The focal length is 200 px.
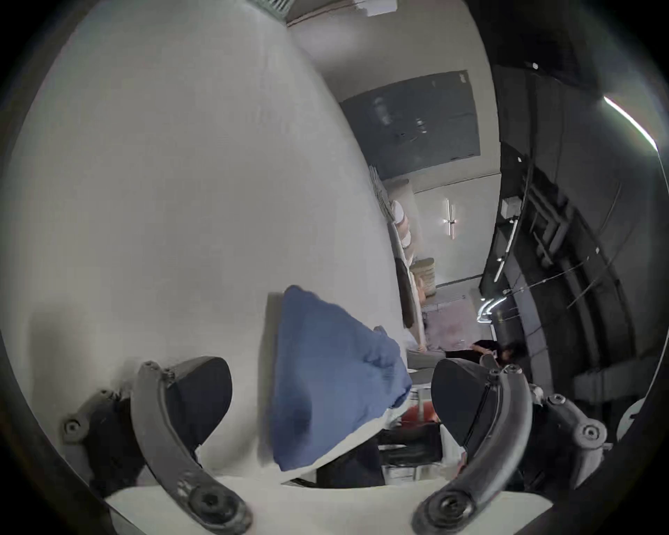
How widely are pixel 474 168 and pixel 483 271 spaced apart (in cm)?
368.0

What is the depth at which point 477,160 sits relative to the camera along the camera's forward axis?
2.447 meters

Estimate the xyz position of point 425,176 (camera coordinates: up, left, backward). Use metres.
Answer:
(1.511, -1.503, -2.869)

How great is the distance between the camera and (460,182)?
2830 millimetres

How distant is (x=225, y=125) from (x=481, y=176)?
13.084 ft

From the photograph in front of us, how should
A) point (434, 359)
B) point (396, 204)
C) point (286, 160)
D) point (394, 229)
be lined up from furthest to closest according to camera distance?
point (396, 204), point (394, 229), point (434, 359), point (286, 160)

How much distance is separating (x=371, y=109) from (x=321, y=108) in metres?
2.319

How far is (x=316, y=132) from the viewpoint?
0.384 meters

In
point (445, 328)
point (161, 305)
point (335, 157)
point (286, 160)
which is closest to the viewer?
point (161, 305)

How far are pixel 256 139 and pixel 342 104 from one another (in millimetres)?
2745

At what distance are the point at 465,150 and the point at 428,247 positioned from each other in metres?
2.348

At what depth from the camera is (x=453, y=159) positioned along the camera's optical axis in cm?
252.9

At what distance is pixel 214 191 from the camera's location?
0.124 metres

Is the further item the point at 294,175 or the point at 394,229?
the point at 394,229

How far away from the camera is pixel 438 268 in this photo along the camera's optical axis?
4.849m

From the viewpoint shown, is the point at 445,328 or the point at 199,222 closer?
the point at 199,222

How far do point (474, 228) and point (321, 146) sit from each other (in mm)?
4563

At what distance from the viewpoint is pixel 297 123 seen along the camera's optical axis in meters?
0.293

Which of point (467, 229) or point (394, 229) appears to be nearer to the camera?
point (394, 229)

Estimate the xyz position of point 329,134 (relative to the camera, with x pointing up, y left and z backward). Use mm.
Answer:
(382, 15, -491)

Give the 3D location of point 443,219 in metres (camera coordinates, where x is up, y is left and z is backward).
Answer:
(0.963, -2.178, -3.552)

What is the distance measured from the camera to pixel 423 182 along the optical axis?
2.958 metres

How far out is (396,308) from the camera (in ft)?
2.717
